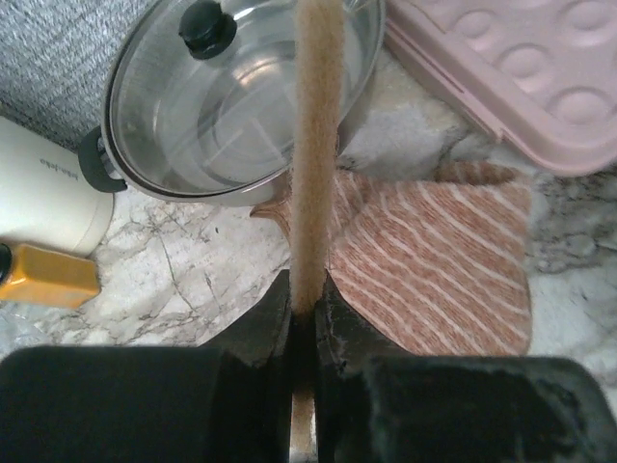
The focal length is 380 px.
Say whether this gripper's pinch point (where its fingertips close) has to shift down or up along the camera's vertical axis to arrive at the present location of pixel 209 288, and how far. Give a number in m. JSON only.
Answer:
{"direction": "down", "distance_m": 0.034}

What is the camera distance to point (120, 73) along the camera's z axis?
1.234 feet

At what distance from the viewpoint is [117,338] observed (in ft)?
1.23

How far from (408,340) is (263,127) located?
0.25m

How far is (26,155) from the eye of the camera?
34.2 centimetres

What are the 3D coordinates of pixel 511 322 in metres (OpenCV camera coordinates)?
(0.128, 0.057, 0.240)

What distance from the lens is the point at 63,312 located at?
41.1 centimetres

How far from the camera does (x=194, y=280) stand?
36.4cm

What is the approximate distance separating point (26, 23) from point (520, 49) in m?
0.43

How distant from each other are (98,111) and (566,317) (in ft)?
1.70

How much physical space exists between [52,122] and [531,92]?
49.1 centimetres

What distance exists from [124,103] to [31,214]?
13.6 centimetres

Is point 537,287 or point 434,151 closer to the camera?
point 537,287

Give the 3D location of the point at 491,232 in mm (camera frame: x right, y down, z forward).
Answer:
(104, 0, 217)

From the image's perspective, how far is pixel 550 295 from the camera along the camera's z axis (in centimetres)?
25.8

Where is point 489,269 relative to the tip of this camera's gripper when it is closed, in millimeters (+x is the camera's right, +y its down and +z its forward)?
(113, 4, 78)

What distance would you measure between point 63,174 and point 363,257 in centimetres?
31.3

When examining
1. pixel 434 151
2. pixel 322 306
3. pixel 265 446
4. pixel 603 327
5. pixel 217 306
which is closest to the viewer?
pixel 265 446

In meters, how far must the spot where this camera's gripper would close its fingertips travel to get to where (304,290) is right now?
0.05

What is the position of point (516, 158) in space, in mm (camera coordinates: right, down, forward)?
(160, -58, 291)

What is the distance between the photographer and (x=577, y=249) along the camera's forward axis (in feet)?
0.85

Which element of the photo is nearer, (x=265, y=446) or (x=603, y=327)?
(x=265, y=446)

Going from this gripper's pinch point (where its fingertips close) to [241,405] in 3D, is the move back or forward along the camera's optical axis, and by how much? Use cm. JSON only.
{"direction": "back", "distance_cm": 11.0}

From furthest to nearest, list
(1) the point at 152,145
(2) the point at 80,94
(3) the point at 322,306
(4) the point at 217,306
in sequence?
1. (2) the point at 80,94
2. (1) the point at 152,145
3. (4) the point at 217,306
4. (3) the point at 322,306

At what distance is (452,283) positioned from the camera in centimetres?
24.5

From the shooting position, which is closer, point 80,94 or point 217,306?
point 217,306

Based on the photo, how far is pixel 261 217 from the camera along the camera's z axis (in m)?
0.35
